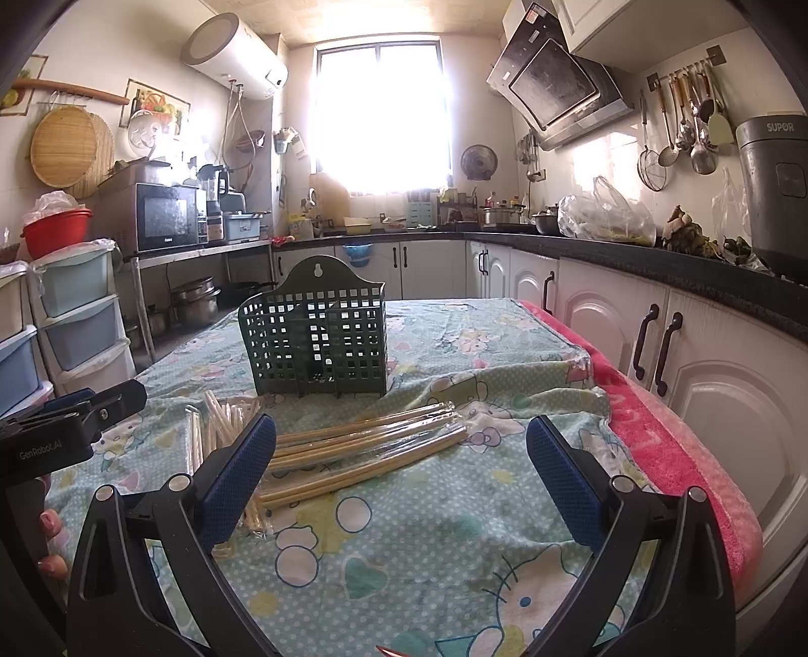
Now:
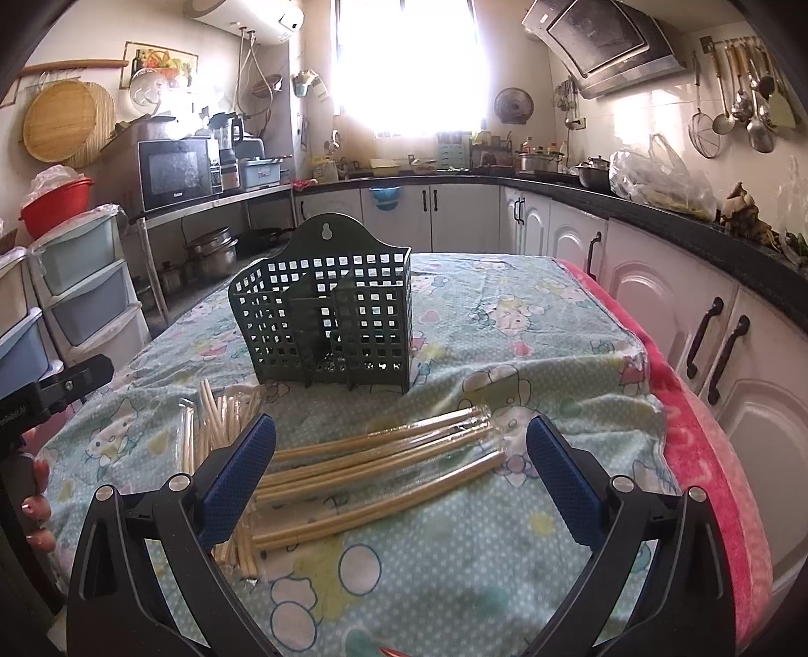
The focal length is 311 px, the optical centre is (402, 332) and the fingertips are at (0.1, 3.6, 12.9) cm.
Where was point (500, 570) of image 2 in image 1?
[471, 506]
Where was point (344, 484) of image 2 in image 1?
[336, 455]
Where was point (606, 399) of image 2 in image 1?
[553, 391]
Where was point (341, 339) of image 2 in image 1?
[329, 358]
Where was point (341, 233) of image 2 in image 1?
[330, 272]
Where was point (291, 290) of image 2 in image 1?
[290, 314]
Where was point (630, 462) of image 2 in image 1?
[576, 430]
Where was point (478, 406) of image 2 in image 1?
[443, 402]
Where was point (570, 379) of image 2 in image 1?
[520, 380]
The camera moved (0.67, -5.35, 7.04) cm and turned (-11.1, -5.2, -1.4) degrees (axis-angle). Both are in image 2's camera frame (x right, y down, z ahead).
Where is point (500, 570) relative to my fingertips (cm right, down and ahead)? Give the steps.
In image 1: (471, 506)
Lens distortion: too large to triangulate
Depth ≈ 13.6 cm
Right of the camera ≈ 5.8 cm
Down from the camera ≈ 14.0 cm
Offset = (right, down, depth) - fingertips = (5.8, 14.0, 13.6) - (0.1, 3.6, 12.9) = (5.7, 10.4, 0.7) cm
Would the fingertips close on that exact spot? no
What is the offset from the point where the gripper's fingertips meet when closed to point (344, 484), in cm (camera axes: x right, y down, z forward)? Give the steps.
In image 1: (336, 455)
Lens distortion: significant, but it mostly cancels in the depth
Corrected for the turn = (336, 455) rotated by (11.1, 5.2, 1.4) degrees = (366, 387)
Parallax in y = 387 - 484 = -97 px
Pixels from centre = 387 - 332 = 55 px
Depth = (focal length × move down - pixels from centre × move ahead) / parallax = (311 × (-5.35) - 55 × 7.04) / (-97) = (-1663.85 - 387.2) / (-97) = -2051.05 / (-97) = 21.1 cm
Right of the camera ≈ -4.4 cm
Down from the camera ≈ 11.5 cm
Offset = (right, down, depth) - fingertips = (-4.4, 11.5, 21.1) - (0.1, 3.6, 12.9) = (-4.5, 7.9, 8.2) cm
Would the fingertips close on that exact spot? no
